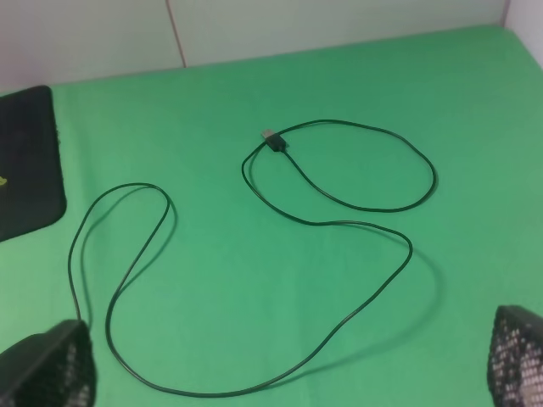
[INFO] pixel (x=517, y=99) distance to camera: 530 mm
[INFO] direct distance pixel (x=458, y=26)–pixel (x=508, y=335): 594 mm
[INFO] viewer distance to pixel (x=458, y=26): 623 mm
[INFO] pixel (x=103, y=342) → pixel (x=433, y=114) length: 382 mm
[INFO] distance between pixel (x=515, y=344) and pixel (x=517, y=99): 487 mm
